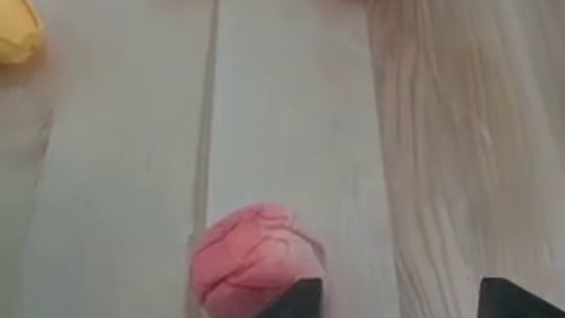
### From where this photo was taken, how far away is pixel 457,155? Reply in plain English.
In this image, the depth of pixel 457,155 is roughly 15.5 cm.

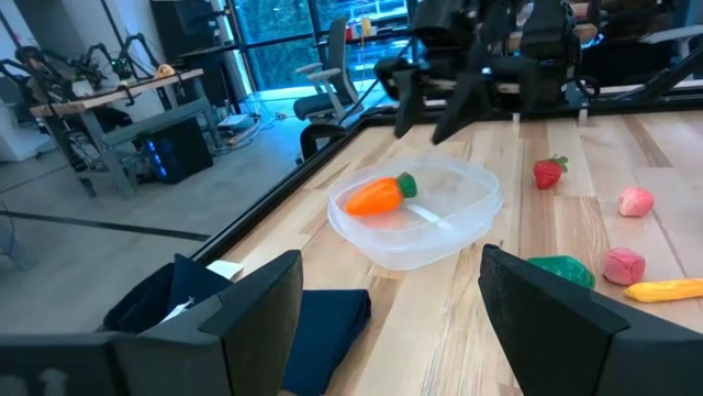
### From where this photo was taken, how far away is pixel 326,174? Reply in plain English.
In this image, the depth of pixel 326,174 is roughly 59.7 cm.

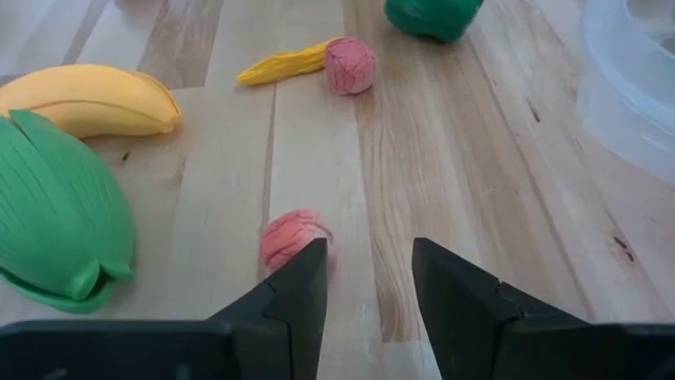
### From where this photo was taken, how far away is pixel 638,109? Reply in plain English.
In this image, the depth of pixel 638,109 is roughly 12.6 cm.

